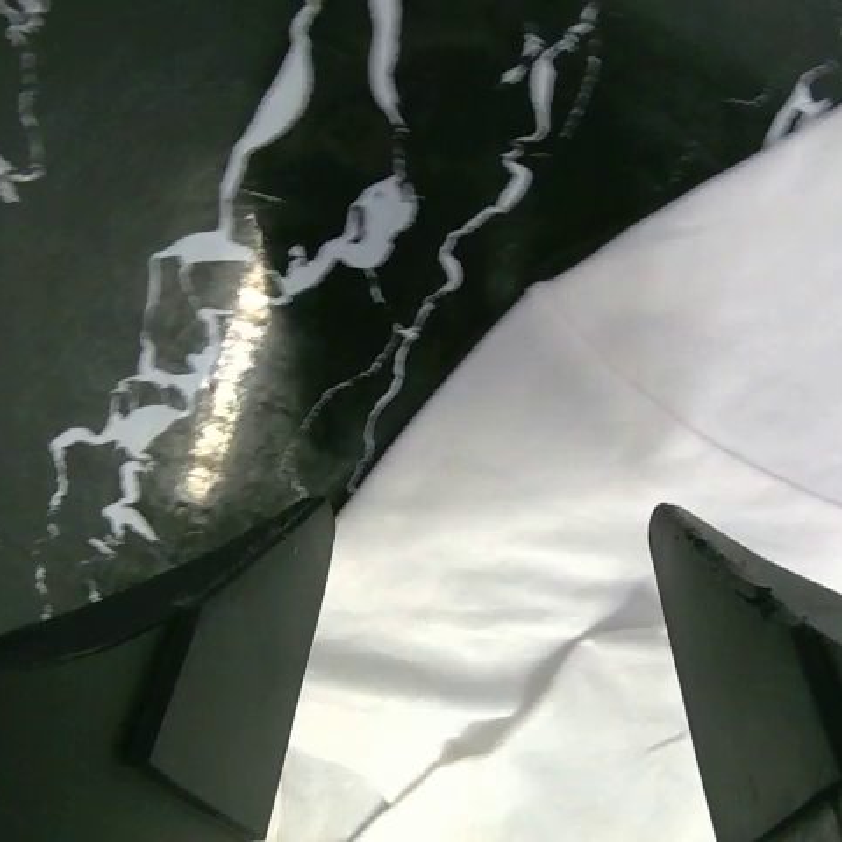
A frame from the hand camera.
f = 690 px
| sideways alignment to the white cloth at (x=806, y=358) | Right: 7.6 centimeters. |
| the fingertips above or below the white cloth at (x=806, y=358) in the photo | Below. |
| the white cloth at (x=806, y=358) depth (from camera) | 16.5 centimeters. |
